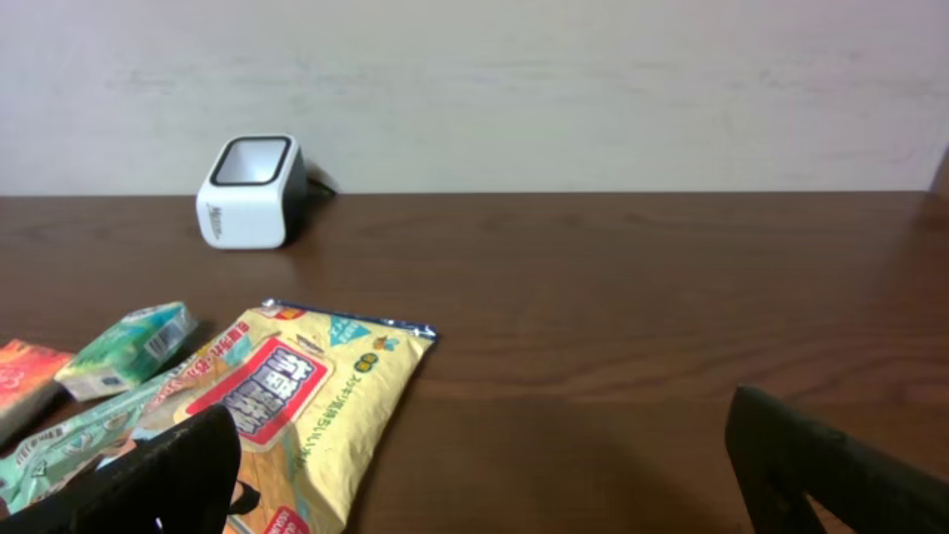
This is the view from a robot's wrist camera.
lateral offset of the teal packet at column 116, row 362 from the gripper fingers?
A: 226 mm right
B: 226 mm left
B
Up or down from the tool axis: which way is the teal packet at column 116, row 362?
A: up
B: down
B
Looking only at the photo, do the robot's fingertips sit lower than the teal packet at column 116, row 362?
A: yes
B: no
A
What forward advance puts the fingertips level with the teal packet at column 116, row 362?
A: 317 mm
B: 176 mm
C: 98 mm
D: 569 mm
B
